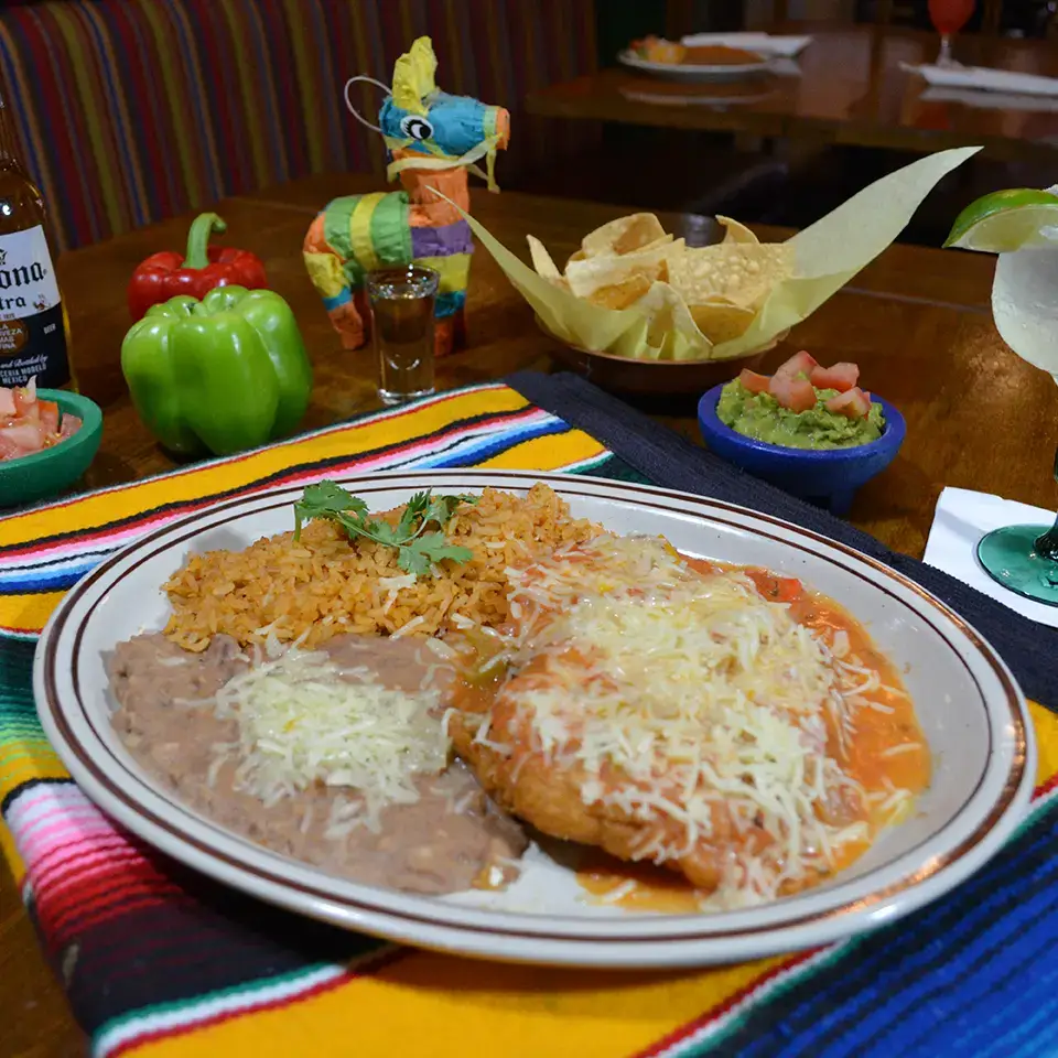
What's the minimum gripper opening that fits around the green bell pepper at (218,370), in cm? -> 8.7
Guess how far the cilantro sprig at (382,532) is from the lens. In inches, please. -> 25.0
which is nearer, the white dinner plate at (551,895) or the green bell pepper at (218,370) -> white dinner plate
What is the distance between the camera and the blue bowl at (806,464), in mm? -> 703
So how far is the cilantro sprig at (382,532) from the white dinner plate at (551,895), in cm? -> 18.0
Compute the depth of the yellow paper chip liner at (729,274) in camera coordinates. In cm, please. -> 84.2
